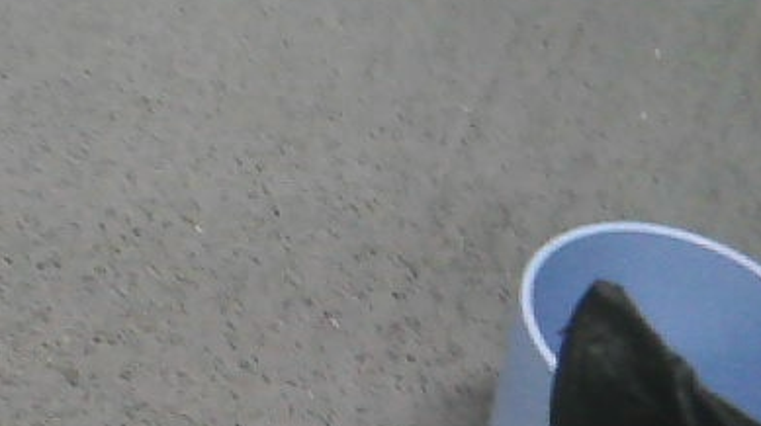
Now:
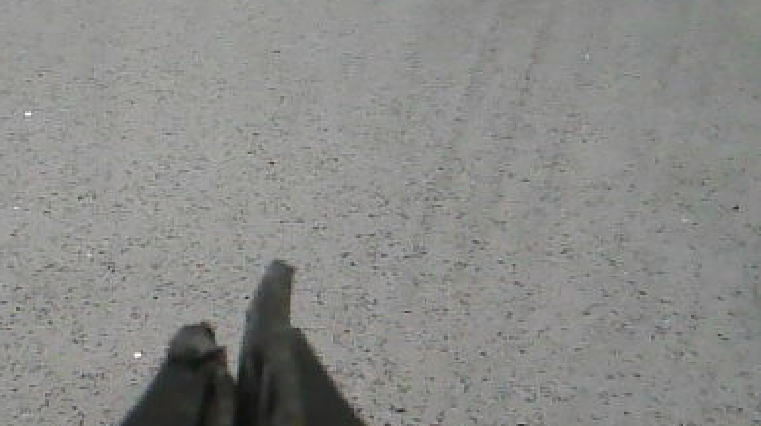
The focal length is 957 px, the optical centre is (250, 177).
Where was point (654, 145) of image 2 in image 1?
[741, 196]
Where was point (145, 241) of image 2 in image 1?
[120, 340]
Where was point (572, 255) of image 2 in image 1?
hidden
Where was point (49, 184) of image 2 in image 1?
[8, 248]
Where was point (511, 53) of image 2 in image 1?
[568, 53]
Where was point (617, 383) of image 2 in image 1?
out of view
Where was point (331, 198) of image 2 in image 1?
[349, 274]
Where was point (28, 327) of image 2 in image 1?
out of view
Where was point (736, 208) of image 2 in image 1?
out of view
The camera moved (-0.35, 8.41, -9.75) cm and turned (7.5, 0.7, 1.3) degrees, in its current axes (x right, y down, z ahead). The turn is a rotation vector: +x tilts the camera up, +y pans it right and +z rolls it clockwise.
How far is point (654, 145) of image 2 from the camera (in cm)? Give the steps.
In image 1: (741, 196)
Lens distortion: small
Without the rotation = (741, 196) rotated by (-7.5, -0.7, -1.3) degrees = (733, 311)
Parallax in y = 311 - 145 = 166 px
Pixels from centre = 311 - 177 = 134 px
Depth = (focal length · move down - pixels from centre · move ahead) / parallax = (957 · 8.41 - 134 · (-9.75)) / 166 = (8048.37 - (-1306.5)) / 166 = 9354.87 / 166 = 56.4 cm
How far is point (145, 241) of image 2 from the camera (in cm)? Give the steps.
In image 1: (120, 340)
Lens distortion: small
Without the rotation = (120, 340) rotated by (-7.5, -0.7, -1.3) degrees = (109, 476)
Parallax in y = 476 - 241 = 235 px
Pixels from centre = 476 - 177 = 299 px
Depth = (focal length · move down - pixels from centre · move ahead) / parallax = (957 · 8.41 - 299 · (-9.75)) / 235 = (8048.37 - (-2915.25)) / 235 = 10963.62 / 235 = 46.7 cm
